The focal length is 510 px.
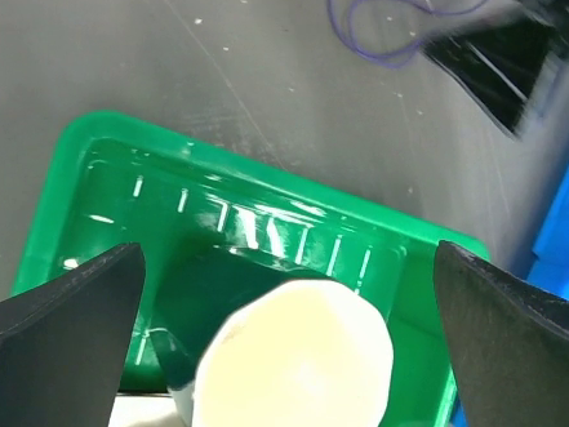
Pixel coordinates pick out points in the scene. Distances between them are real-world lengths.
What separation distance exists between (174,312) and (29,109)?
121 mm

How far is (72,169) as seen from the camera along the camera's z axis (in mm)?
193

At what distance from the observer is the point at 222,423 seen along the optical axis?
177 mm

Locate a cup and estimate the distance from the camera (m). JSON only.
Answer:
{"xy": [294, 377], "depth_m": 0.189}

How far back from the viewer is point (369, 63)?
321mm

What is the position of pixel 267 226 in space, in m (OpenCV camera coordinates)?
(-0.010, 0.007, 0.298)

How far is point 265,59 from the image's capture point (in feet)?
0.947

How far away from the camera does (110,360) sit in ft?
0.410

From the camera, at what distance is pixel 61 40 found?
24.0 centimetres

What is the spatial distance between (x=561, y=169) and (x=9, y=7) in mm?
411

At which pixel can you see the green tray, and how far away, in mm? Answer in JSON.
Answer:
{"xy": [69, 158], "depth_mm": 192}

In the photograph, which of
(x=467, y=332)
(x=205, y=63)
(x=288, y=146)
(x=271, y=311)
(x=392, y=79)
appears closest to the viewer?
(x=467, y=332)

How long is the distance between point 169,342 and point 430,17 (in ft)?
0.888

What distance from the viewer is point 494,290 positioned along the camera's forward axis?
0.347 ft

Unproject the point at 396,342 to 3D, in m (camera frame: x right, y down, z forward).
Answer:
(0.074, 0.085, 0.336)

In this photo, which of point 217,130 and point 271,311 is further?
point 217,130

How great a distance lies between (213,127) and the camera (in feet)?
0.918

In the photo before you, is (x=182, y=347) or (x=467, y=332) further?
(x=182, y=347)
